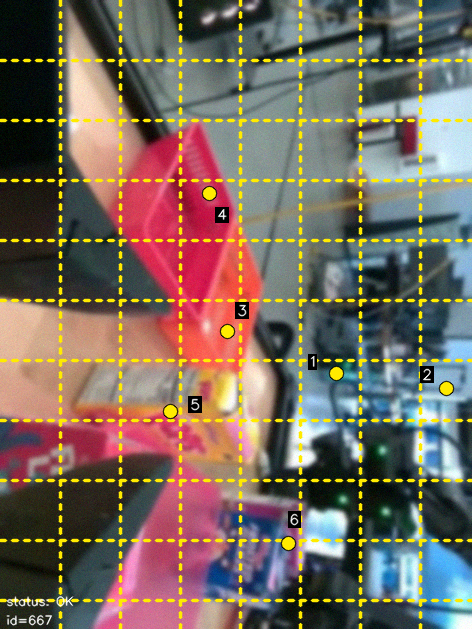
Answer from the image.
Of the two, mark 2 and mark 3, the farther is mark 2.
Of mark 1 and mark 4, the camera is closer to mark 4.
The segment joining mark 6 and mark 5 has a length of 23 cm.
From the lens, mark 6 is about 41 cm away.
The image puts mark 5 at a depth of 28 cm.
